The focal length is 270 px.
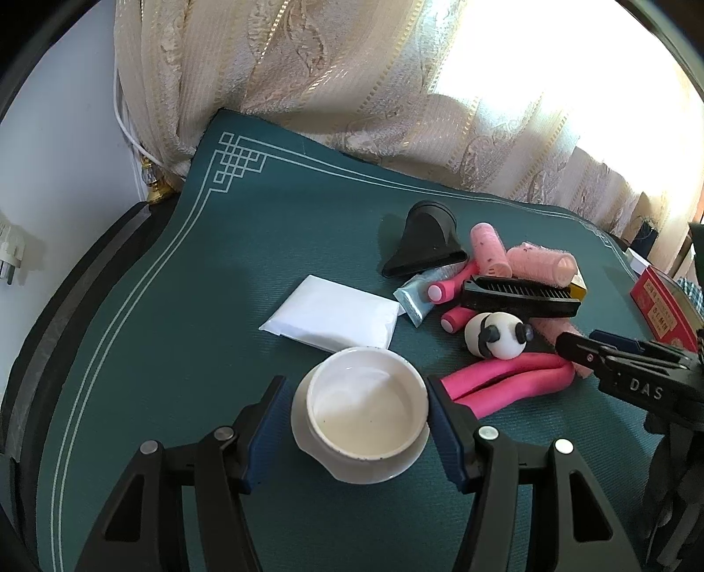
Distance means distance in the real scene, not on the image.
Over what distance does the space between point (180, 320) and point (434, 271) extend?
0.657 feet

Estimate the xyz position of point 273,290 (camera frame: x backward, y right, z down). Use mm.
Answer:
(-204, -65, -14)

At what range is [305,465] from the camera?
0.117 m

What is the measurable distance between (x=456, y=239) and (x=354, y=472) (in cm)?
18.1

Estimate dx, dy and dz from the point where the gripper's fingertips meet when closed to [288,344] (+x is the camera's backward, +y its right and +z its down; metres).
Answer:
(-0.039, -0.043, -0.012)

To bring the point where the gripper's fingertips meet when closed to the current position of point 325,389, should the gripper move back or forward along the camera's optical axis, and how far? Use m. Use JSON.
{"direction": "back", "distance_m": 0.022}

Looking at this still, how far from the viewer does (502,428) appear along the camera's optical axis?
0.133m

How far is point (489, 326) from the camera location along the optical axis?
5.52 inches

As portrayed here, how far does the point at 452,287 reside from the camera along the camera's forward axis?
0.181m

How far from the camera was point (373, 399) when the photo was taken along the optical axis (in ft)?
0.362

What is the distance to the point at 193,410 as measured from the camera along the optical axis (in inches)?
5.12

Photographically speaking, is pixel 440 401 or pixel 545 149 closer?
pixel 440 401

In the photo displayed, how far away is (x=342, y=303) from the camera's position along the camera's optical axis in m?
0.175

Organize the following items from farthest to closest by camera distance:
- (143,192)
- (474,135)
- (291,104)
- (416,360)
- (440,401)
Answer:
(143,192) > (474,135) > (291,104) > (416,360) > (440,401)

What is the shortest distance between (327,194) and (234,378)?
0.264m

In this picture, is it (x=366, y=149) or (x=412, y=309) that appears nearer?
(x=412, y=309)

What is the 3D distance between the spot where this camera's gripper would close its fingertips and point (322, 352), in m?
0.043

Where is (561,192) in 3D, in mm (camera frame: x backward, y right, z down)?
(-396, 422, -237)

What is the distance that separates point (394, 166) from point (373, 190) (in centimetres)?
7.5

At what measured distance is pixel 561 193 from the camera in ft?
1.299

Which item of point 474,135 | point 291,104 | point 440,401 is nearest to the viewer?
point 440,401

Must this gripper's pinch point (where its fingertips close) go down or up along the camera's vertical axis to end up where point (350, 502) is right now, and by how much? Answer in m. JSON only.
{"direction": "down", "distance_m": 0.058}

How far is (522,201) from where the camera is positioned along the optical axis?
41.1 cm

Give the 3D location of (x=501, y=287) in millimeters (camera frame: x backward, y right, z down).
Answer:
(-175, 106, -16)

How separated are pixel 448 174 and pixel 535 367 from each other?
1.104 ft

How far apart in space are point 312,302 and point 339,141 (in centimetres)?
30.0
